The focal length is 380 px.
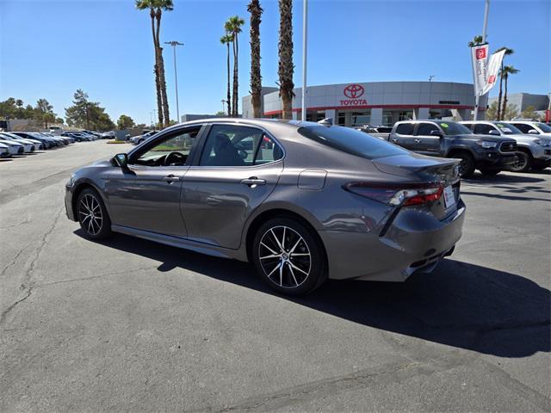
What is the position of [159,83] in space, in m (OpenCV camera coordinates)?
(-11.32, -11.99, 37.19)

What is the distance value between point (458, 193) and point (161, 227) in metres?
3.21

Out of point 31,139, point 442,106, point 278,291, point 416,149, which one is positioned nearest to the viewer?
point 278,291

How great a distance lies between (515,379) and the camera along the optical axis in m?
2.42

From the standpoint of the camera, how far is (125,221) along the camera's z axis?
15.6ft

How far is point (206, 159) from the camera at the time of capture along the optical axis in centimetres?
407

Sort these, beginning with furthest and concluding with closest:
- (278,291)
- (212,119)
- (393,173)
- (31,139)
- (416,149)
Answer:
(31,139) → (416,149) → (212,119) → (278,291) → (393,173)

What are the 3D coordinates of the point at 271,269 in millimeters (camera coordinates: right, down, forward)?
(-37, 608, 3654)

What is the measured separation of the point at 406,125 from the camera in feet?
44.0

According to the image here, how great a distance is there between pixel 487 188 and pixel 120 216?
932 centimetres

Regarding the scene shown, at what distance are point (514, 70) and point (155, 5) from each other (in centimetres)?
5698

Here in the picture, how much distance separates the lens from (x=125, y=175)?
468 cm

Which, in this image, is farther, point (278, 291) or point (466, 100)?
point (466, 100)

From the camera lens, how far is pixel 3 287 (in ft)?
12.5

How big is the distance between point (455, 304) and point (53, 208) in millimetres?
7544

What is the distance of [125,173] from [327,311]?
2990 millimetres

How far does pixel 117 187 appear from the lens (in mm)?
4734

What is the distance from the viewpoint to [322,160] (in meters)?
3.36

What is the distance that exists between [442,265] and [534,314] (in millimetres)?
1201

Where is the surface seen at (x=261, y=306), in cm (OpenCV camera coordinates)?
(-13, 90, 341)

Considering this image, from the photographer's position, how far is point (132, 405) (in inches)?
87.0

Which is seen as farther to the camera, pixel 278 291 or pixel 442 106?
pixel 442 106

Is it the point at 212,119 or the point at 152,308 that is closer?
the point at 152,308
